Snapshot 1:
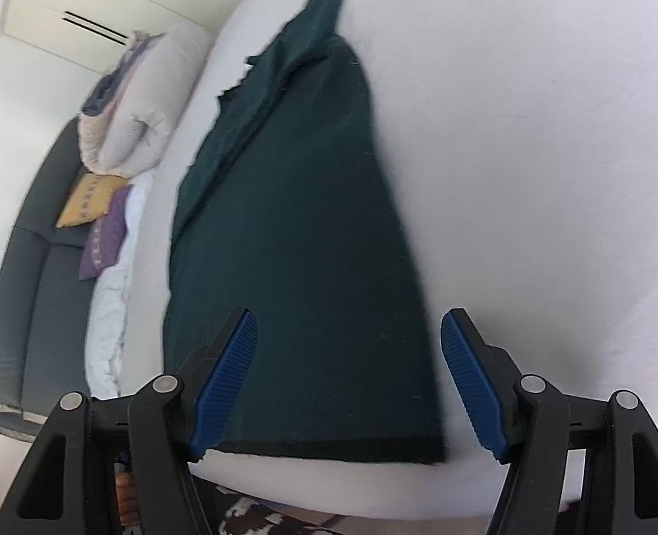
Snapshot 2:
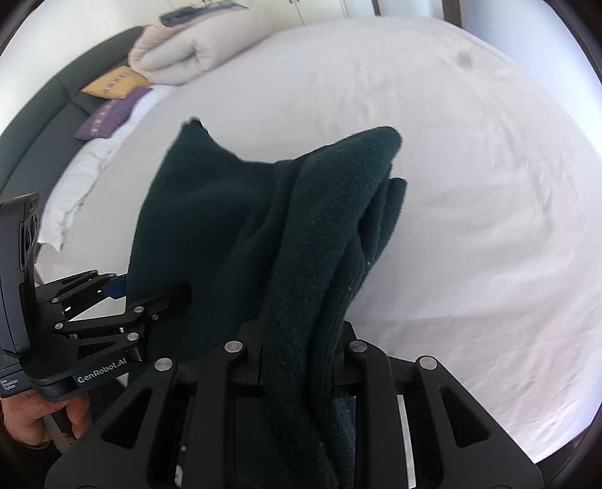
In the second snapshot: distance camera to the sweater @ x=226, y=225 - 135 mm
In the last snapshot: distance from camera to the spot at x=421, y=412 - 51 mm
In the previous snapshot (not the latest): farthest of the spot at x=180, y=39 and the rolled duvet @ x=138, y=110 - the spot at x=180, y=39
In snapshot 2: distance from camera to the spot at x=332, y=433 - 68 mm
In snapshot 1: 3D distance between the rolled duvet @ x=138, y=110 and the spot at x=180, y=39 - 552 mm
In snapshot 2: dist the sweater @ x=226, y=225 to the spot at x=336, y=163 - 75 mm
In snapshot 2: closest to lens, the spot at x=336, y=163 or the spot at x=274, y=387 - the spot at x=274, y=387
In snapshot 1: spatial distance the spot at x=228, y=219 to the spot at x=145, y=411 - 387 mm
